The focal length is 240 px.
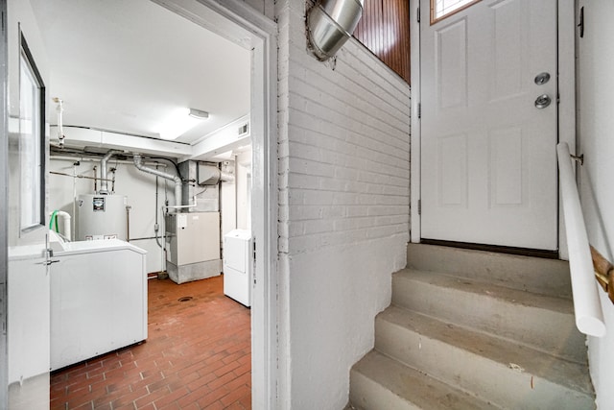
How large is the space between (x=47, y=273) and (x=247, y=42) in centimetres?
157

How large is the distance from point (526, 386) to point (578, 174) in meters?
1.22

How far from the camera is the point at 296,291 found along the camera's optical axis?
1237 mm

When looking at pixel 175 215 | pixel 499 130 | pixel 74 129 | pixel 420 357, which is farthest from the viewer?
pixel 175 215

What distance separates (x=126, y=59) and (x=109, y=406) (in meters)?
2.66

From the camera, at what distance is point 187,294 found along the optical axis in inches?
156

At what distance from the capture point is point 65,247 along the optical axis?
7.37 ft

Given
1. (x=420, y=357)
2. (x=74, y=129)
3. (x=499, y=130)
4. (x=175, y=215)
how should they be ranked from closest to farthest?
(x=420, y=357), (x=499, y=130), (x=74, y=129), (x=175, y=215)

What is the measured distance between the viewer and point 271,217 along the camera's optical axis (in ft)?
3.91

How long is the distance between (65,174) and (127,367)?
3.75m

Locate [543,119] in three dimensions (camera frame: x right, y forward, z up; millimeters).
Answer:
(1611, 1653, 581)

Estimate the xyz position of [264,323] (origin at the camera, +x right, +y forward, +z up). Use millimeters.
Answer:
(-210, 1191, -579)

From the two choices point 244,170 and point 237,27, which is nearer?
point 237,27

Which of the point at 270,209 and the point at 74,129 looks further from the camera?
the point at 74,129

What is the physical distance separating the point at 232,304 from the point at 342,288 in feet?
8.43

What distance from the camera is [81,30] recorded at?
168cm

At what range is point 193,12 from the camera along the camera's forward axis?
1.01 meters

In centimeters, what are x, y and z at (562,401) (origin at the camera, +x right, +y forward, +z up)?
(115, 110, -89)

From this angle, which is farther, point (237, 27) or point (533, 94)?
point (533, 94)

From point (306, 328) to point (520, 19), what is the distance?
254 centimetres

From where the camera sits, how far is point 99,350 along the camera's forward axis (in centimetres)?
225

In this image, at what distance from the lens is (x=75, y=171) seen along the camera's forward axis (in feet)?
14.1

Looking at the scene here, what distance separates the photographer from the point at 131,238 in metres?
4.86
